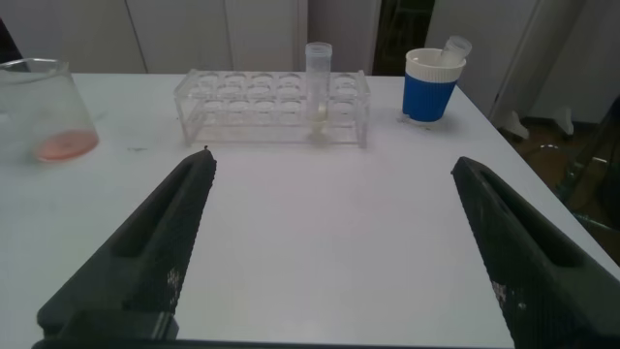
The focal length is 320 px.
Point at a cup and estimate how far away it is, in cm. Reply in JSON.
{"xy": [431, 79], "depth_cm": 40.7}
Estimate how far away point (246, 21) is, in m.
1.184
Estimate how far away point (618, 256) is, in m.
1.106
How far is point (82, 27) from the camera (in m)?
1.206
